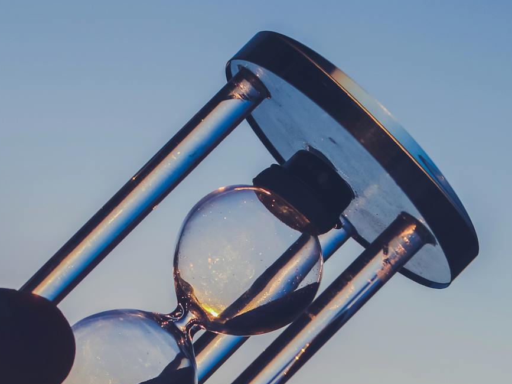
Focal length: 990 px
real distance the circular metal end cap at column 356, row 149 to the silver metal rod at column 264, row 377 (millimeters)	60
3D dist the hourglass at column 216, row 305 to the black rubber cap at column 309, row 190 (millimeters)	38
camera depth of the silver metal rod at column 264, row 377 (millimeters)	242
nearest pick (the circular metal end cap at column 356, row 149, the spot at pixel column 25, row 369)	spot at pixel column 25, row 369
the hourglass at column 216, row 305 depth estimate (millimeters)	239
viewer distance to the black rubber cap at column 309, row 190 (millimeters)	220
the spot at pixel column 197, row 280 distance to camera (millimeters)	241
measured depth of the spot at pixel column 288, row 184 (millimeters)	221
